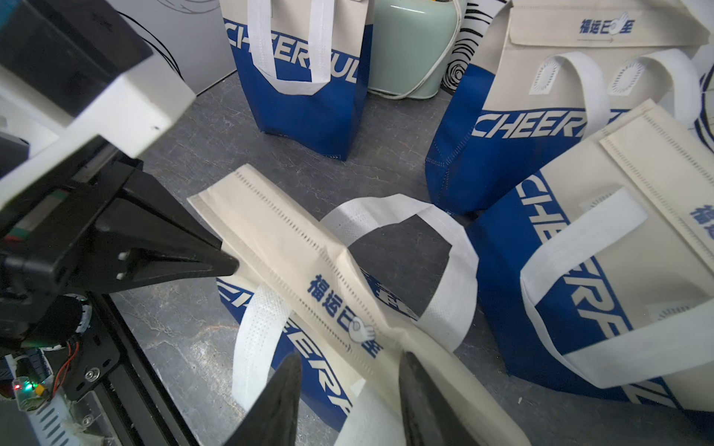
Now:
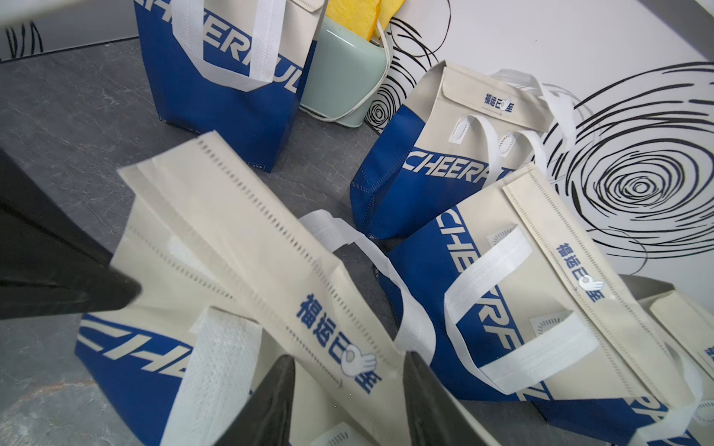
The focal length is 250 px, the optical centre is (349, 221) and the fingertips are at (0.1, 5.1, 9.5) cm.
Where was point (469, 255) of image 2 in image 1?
[558, 227]
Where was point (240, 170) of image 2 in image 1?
[263, 187]
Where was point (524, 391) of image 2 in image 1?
[637, 392]
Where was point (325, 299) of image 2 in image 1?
[332, 279]
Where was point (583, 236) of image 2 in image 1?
out of view
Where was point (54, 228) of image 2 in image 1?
[192, 229]
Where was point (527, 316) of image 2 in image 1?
[642, 302]
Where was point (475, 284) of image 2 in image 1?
[554, 260]
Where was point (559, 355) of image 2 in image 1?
[681, 351]
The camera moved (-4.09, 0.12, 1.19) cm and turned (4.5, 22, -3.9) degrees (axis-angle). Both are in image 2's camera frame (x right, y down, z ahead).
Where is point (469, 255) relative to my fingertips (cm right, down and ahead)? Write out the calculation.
Match in image 1: (558, 227)
Lens distortion: small
Without the rotation = (558, 227) rotated by (-4.5, -22, 3.9) degrees = (429, 253)
Shift in x = 429 - 469 = -40 px
Pixels from centre = 429 - 349 = 80 px
Depth = (focal length * move right - pixels from centre * move ahead) / shift = (250 * (-4.09) - 80 * 1.19) / (-40) = (-1022.5 - 95.2) / (-40) = -1117.7 / (-40) = 27.9 cm
Right of the camera: about 13.4 cm
Down from the camera: about 3.5 cm
Offset = (right, down, depth) - fingertips = (13.4, 3.5, 27.9) - (0.1, 5.1, 9.5) = (13.3, -1.6, 18.4) cm
Would the fingertips close on that exact spot? no
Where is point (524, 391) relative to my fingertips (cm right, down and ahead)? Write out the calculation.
Match in image 1: (637, 392)
Lens distortion: small
Without the rotation = (637, 392) rotated by (-4.5, -22, 3.9) degrees = (476, 383)
Shift in x = 476 - 524 = -48 px
Pixels from centre = 476 - 349 = 127 px
Depth = (focal length * move right - pixels from centre * move ahead) / shift = (250 * (-4.09) - 127 * 1.19) / (-48) = (-1022.5 - 151.13) / (-48) = -1173.63 / (-48) = 24.5 cm
Right of the camera: about 17.3 cm
Down from the camera: about 15.7 cm
Offset = (right, down, depth) - fingertips = (17.3, 15.7, 24.5) - (0.1, 5.1, 9.5) = (17.2, 10.6, 15.0) cm
Would the fingertips close on that exact spot? no
